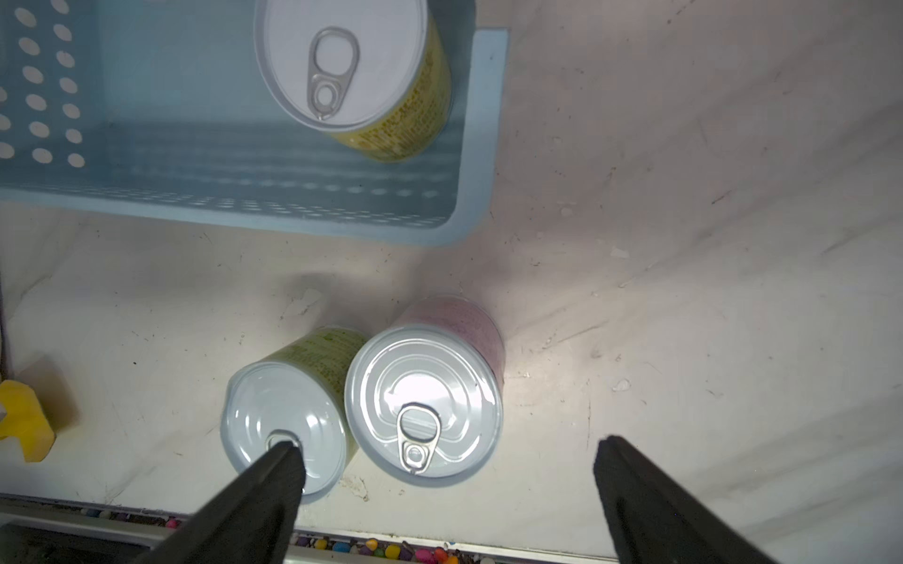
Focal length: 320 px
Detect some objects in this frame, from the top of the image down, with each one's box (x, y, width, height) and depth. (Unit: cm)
- yellow tin can: [255, 0, 196, 162]; 12.8 cm
- pink tin can: [345, 296, 160, 190]; 14.8 cm
- yellow tin can: [221, 326, 146, 177]; 16.0 cm

